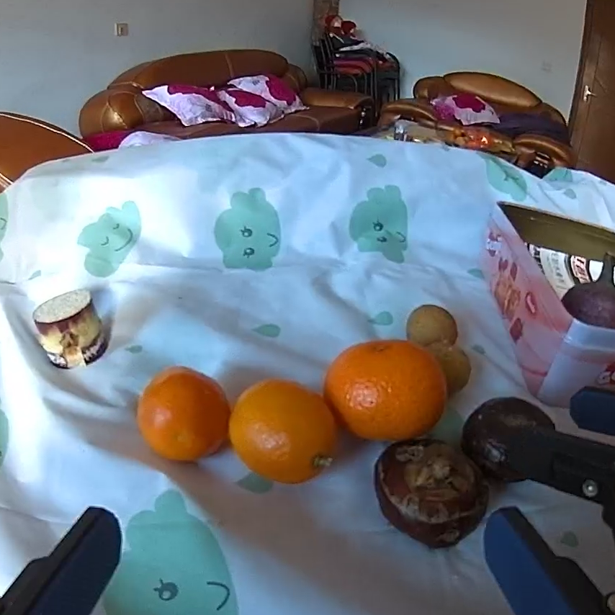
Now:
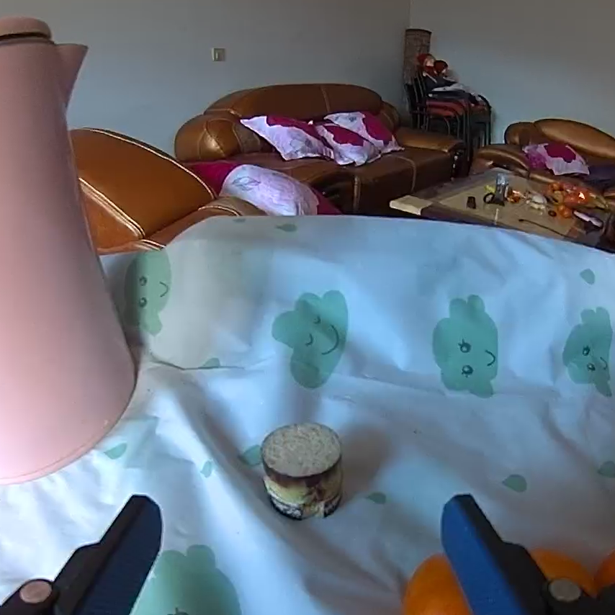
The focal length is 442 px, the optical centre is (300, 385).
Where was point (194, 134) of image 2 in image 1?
[97, 109]
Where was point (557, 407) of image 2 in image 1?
[338, 273]
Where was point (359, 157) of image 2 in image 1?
[261, 118]
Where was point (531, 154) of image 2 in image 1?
[439, 106]
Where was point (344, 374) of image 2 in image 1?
[131, 263]
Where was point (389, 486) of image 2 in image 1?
[146, 339]
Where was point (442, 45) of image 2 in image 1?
[351, 8]
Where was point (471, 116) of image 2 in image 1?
[379, 73]
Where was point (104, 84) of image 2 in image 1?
[9, 69]
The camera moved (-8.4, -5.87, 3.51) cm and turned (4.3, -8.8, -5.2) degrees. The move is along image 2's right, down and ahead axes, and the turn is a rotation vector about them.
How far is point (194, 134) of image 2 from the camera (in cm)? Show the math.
In image 1: (97, 109)
Lens distortion: too large to triangulate
Estimated depth ≈ 211.1 cm
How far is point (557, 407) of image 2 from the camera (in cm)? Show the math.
In image 1: (338, 273)
Lens distortion: too large to triangulate
Estimated depth ≈ 23.1 cm
